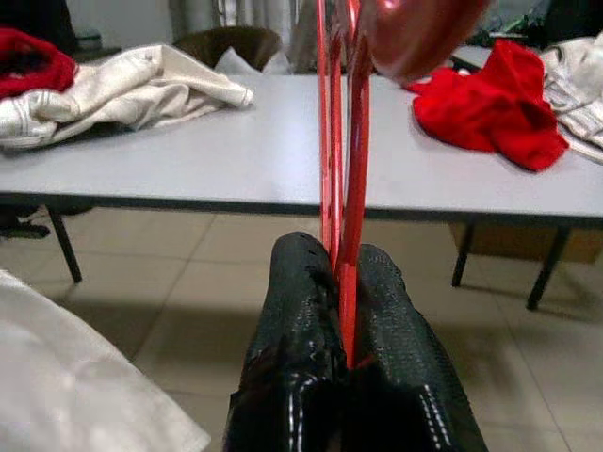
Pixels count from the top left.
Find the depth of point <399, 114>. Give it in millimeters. 652 millimeters or so.
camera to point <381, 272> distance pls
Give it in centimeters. It's about 7.5 centimeters away.
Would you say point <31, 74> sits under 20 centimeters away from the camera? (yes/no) no
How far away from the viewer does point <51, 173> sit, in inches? Looks like 16.9 inches.
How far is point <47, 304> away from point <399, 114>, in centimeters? Just about 57.0 centimeters.
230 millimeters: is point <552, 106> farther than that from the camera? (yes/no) yes
